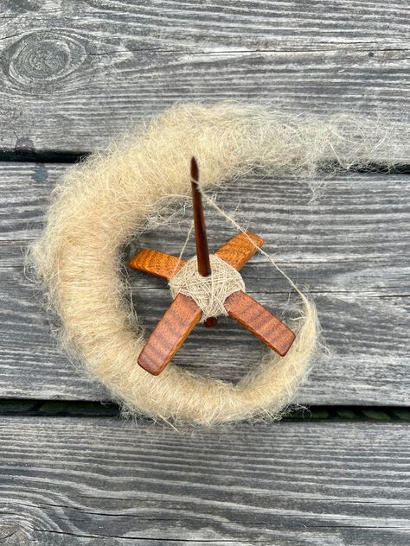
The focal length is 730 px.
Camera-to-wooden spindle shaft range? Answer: ~49.3 centimeters.
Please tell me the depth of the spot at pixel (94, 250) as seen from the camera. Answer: ~59.9 centimeters.
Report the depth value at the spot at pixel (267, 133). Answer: ~60.8 centimeters.
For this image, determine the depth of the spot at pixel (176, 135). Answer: ~60.3 centimeters.
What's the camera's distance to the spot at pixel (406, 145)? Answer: ~63.2 centimeters.
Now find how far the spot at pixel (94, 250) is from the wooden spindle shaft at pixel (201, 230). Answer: ~13.8 centimeters.
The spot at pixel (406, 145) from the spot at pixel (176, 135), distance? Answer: ~19.9 centimeters.
